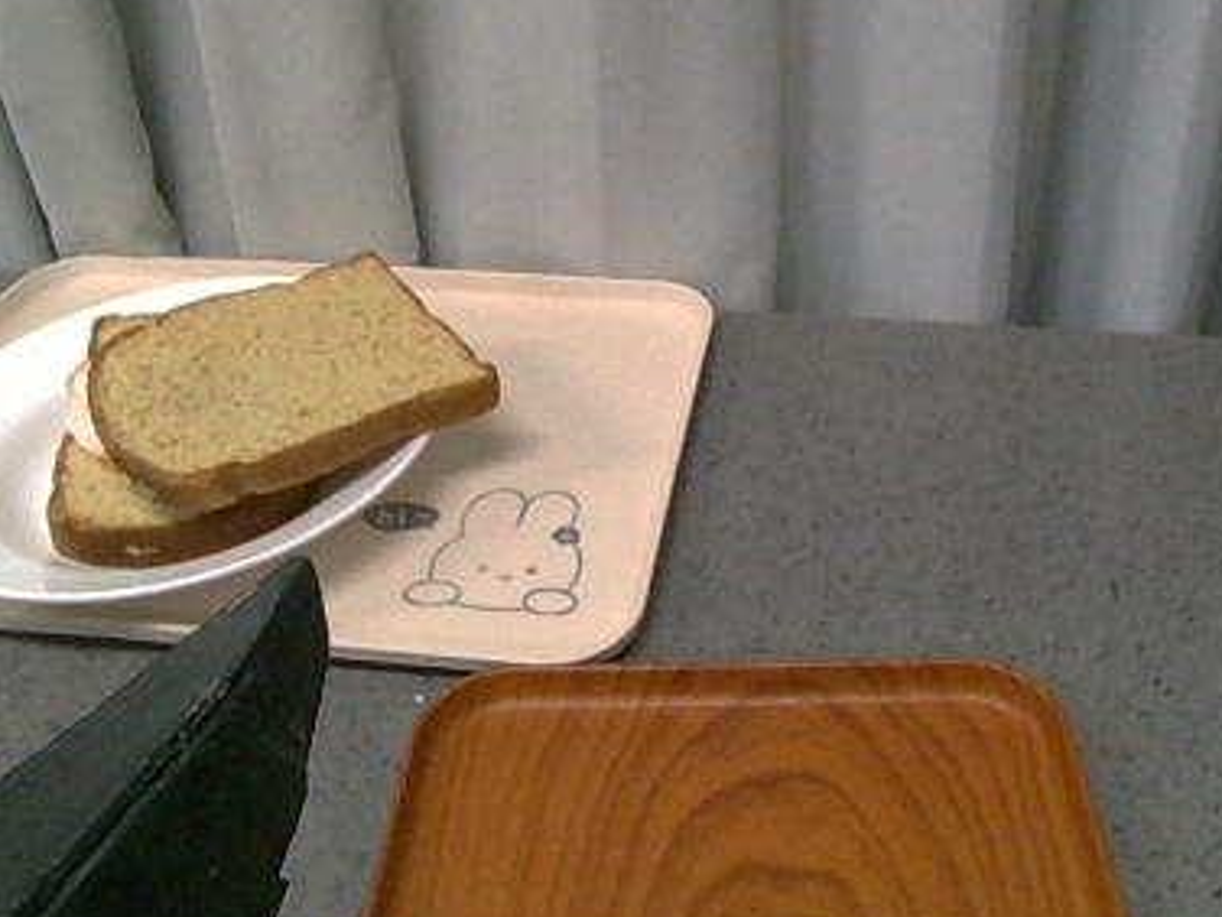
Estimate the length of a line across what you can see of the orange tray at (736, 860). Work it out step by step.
True span ≈ 22.5 cm
Edge pixels: (381, 861), (1106, 861)
Span in the image = 1106 − 381 = 725 px
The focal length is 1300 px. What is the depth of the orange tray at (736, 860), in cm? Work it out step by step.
Distance = focal length × true span / span in the image = 1300 × 22.5 / 725 = 40.3 cm
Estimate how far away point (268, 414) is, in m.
0.504
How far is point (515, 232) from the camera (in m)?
0.701
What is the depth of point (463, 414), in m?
0.527
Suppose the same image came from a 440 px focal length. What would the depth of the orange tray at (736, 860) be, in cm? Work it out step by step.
Distance = focal length × true span / span in the image = 440 × 22.5 / 725 = 13.7 cm
